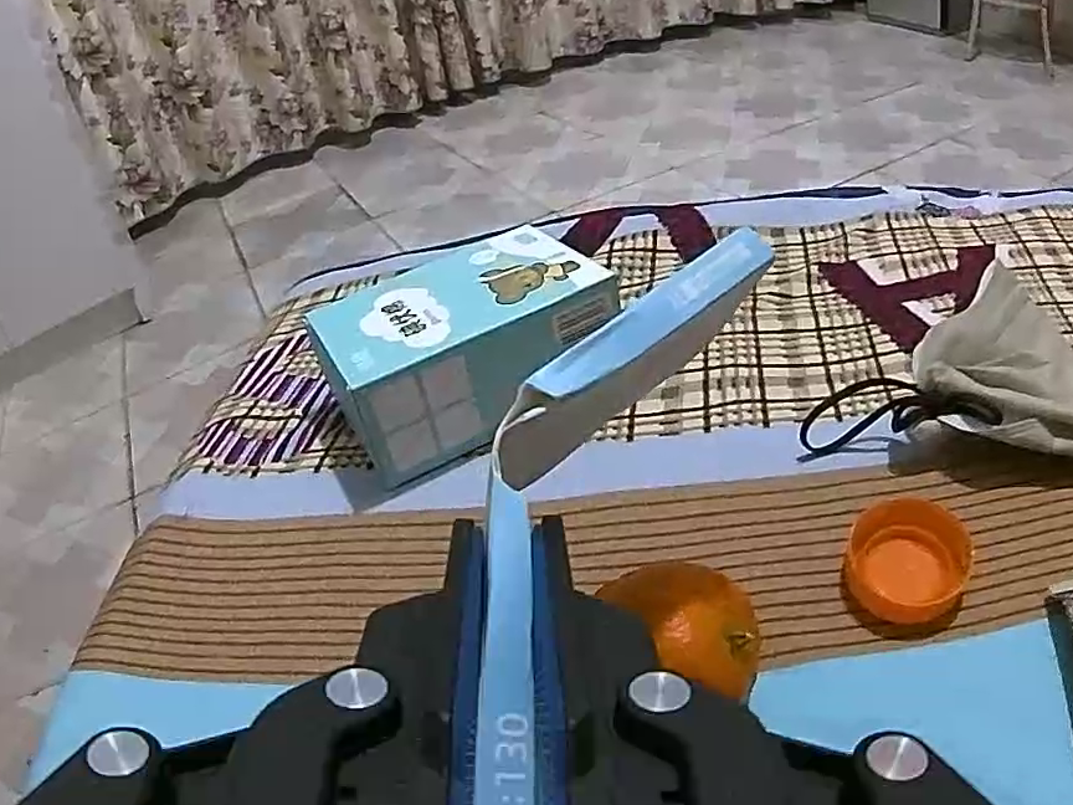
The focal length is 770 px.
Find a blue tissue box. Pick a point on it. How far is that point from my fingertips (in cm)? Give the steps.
Where the fingertips would meet: pixel (502, 555), depth ~ 13.1 cm
Blue tissue box: pixel (426, 357), depth ~ 26.0 cm
Forward = object depth - fingertip depth = 26.0 - 13.1 = 12.9 cm
Right of the fingertips ~ -2.6 cm
Down from the fingertips ~ -3.4 cm
Total distance = sqrt(forward**2 + right**2 + down**2) = sqrt(12.9**2 + (-2.6)**2 + (-3.4)**2) = 13.6 cm
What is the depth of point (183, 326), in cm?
146.3
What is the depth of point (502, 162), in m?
1.827
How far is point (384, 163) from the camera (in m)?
1.988
